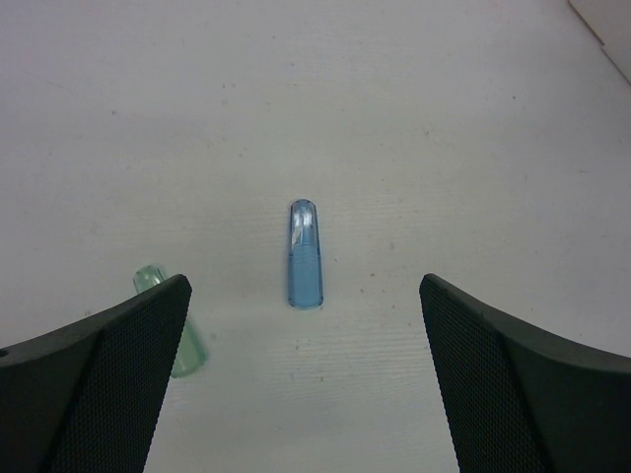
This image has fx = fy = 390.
Along the camera's viewing axis, the surface at [411, 22] is 0.343 m out.
Of the surface at [574, 428] and the surface at [426, 42], the camera is closer to the surface at [574, 428].
From the camera's viewpoint, the closer of the surface at [347, 131] and the surface at [548, 396] is the surface at [548, 396].
